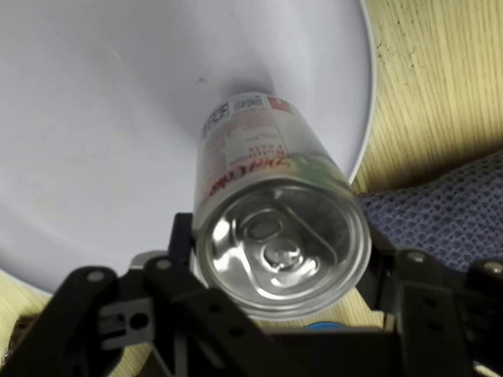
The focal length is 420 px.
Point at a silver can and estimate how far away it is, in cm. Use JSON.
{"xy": [279, 221], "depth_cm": 13.8}
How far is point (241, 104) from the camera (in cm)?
19.2
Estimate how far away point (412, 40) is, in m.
0.24
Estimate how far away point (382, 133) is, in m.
0.26
